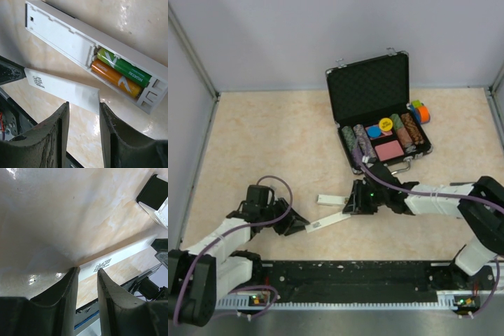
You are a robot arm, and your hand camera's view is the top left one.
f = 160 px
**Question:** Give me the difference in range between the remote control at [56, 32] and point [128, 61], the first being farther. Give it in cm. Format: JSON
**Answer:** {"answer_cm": 3.4}

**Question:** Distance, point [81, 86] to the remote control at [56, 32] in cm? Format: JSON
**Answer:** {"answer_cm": 6.0}

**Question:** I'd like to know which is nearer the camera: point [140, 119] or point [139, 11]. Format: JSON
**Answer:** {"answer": "point [139, 11]"}

